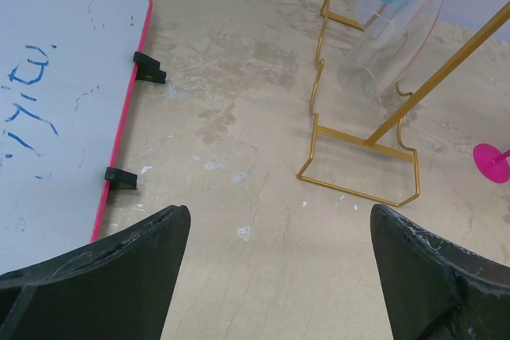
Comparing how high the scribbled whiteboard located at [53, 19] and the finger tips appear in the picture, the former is higher.
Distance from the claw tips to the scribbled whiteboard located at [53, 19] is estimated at 313 mm.
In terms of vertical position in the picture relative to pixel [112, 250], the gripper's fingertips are further up.
